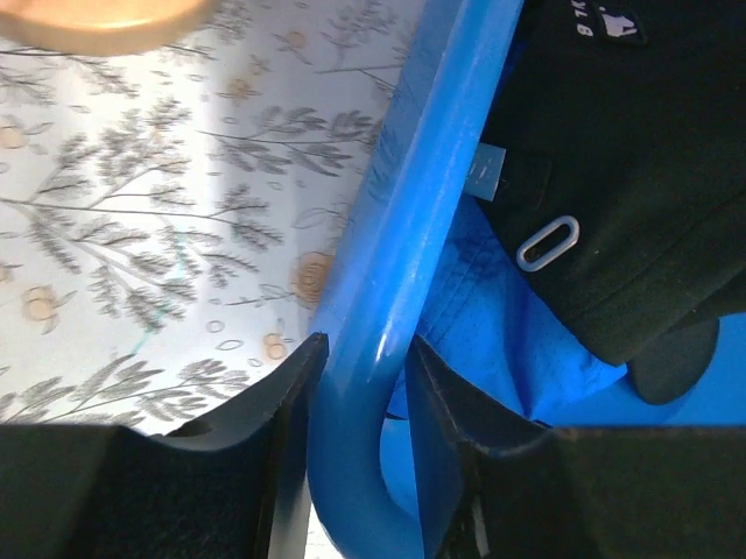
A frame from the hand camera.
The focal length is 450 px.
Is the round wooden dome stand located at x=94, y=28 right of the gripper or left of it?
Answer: Left
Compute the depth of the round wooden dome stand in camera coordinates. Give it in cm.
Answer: 17.4 cm
